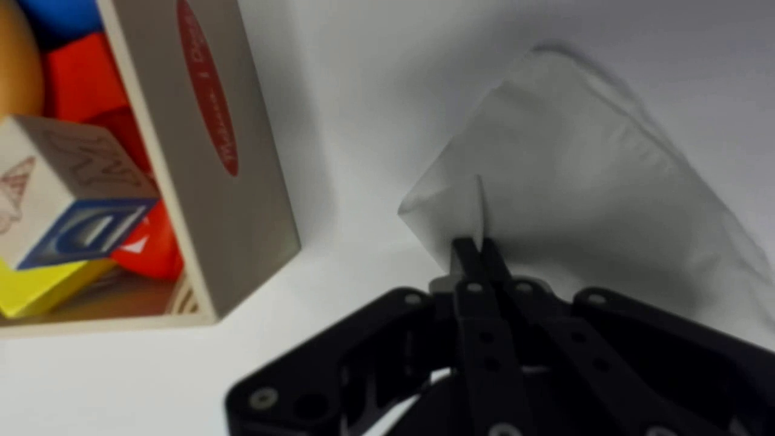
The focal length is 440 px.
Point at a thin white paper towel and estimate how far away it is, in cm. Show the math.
Pixel: (598, 211)
Endpoints: (467, 123), (726, 331)
Apparent size = sqrt((726 - 467)**2 + (331 - 123)**2) = 332 px
Actual size ~ 12.2 cm
Depth = focal length * actual size / apparent size = 440 * 12.2 / 332 = 16.2 cm
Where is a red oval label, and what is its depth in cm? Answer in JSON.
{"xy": [211, 99], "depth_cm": 14.2}
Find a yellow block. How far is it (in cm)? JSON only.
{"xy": [36, 288], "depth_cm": 13.2}
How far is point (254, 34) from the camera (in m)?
0.169
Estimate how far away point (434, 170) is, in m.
0.170
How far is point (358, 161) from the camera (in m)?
0.175
